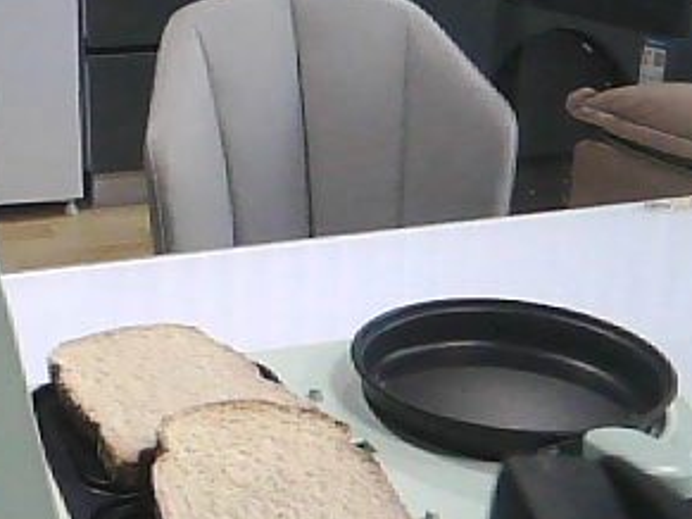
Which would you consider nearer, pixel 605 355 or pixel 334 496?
pixel 334 496

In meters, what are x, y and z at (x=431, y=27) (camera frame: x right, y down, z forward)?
(0.108, -0.298, 1.525)

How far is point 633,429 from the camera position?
53.8cm

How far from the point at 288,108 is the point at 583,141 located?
0.732 m

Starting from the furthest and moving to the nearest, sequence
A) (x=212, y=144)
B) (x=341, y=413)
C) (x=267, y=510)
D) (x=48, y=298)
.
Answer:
(x=212, y=144) → (x=48, y=298) → (x=341, y=413) → (x=267, y=510)

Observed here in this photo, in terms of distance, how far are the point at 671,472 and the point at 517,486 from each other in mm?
403

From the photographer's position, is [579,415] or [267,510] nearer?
[267,510]

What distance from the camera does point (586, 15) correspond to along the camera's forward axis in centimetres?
238.2

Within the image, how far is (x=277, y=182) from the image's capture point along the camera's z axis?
150.3 cm

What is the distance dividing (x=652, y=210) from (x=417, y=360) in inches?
21.70

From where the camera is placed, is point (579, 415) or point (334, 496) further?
point (579, 415)

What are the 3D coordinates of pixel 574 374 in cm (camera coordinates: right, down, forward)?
(12.5, 6.4, 67.2)

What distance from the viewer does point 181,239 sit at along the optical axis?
4.515 feet

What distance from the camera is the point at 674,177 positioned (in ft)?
6.186

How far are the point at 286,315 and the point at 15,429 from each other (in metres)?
0.536

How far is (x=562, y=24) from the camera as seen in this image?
7.997 feet

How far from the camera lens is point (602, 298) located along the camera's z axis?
0.939 m

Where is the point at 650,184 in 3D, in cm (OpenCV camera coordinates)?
(47.5, -11.9, 192.5)

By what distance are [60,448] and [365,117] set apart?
3.326 feet

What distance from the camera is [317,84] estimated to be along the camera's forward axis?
4.981 ft

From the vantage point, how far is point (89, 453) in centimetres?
55.1

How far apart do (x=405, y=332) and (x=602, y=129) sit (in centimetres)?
141.5

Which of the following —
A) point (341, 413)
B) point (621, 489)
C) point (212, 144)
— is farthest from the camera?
point (212, 144)
